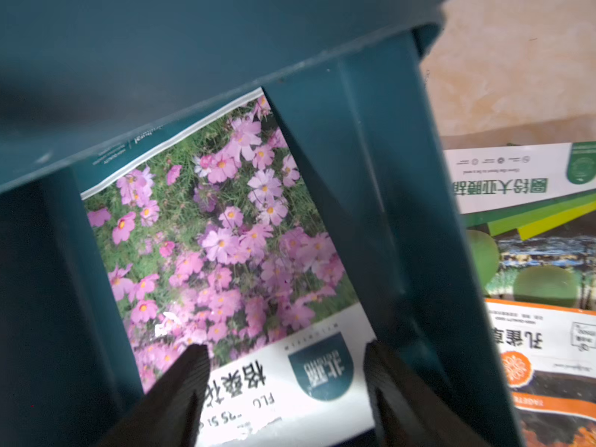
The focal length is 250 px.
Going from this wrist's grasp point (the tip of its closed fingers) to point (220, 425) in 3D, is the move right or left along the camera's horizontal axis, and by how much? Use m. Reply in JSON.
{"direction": "left", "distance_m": 0.030}

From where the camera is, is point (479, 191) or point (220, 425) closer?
point (220, 425)

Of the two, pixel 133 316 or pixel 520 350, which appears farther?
pixel 520 350

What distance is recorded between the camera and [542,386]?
0.186 meters

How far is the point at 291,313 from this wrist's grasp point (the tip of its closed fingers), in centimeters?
2.3

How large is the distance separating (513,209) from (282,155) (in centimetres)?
17.5

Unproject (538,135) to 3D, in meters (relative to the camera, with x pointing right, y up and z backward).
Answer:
(0.175, 0.060, -0.195)

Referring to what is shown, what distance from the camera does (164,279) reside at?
123 millimetres

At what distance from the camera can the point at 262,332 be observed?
11.6 cm

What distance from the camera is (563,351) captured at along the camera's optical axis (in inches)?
7.27

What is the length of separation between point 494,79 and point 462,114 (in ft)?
0.107

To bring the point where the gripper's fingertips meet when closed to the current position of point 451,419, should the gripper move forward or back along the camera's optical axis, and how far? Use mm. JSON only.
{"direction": "back", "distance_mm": 30}

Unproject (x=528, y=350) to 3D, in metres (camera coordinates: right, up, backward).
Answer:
(0.160, -0.083, -0.187)

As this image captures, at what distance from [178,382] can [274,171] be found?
3.48 inches

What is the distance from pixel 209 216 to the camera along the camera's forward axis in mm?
122

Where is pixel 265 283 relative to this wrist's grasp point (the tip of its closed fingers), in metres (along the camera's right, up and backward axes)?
(-0.010, 0.023, -0.023)

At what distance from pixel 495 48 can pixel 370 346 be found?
23.0cm

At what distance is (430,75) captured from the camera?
0.660 ft

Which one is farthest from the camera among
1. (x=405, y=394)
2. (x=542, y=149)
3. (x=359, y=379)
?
(x=542, y=149)

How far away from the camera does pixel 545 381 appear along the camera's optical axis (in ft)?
0.609

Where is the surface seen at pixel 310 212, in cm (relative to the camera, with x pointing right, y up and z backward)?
(0.5, 0.5, -12.1)

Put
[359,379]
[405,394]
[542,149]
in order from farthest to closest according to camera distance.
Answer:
[542,149], [359,379], [405,394]

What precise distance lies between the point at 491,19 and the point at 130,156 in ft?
0.882

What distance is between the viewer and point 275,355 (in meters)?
0.114

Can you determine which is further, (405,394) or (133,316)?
(133,316)

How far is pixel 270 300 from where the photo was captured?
0.384 feet
